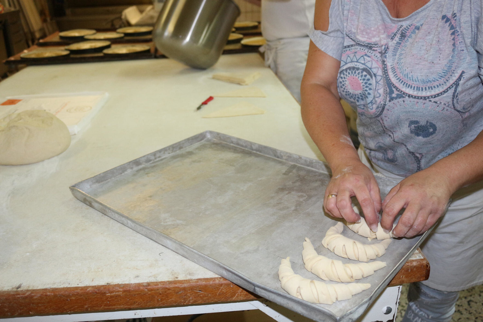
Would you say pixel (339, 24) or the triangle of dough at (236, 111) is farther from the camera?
The triangle of dough at (236, 111)
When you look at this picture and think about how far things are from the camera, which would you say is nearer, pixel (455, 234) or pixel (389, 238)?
Pixel (389, 238)
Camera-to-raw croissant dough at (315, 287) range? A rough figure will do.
0.76 meters
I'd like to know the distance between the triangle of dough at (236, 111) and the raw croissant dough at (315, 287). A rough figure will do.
0.88 meters
